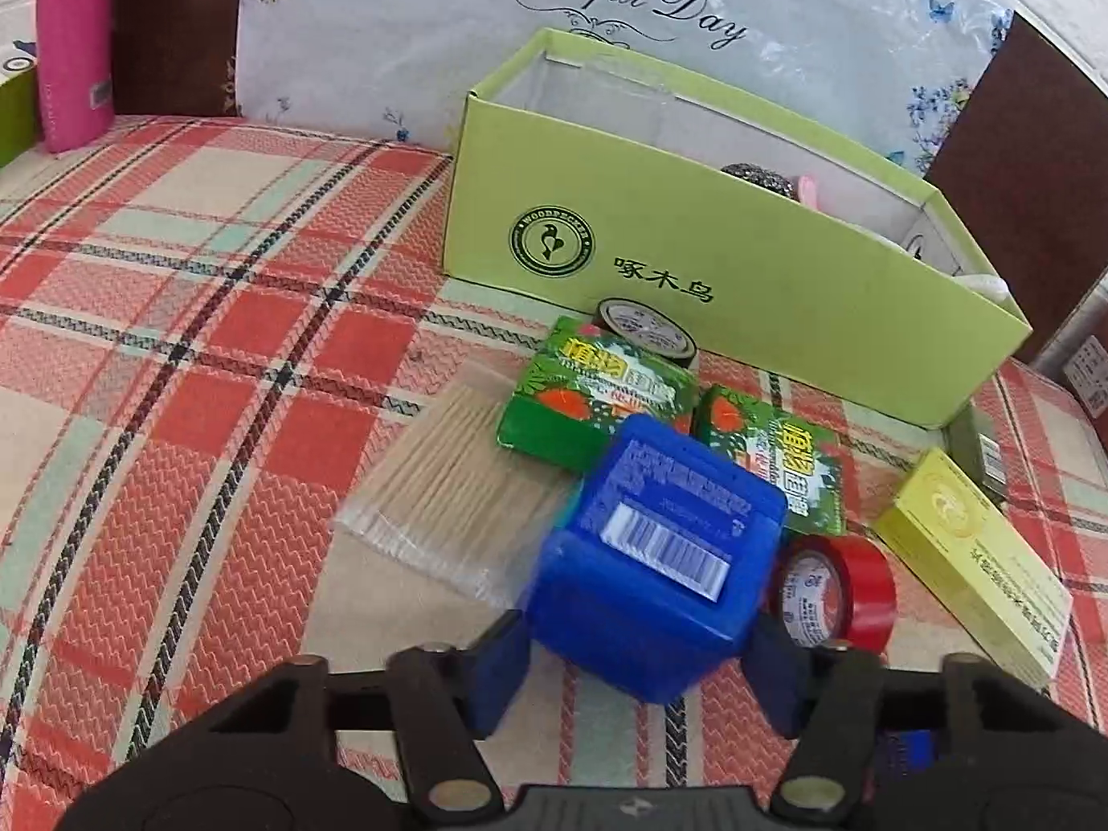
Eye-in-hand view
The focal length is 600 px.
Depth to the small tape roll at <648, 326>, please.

245 mm

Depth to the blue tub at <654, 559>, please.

133 mm

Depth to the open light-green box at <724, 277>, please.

243 mm

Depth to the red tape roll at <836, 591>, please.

175 mm

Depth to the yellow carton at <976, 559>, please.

237 mm

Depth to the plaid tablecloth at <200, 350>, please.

184 mm

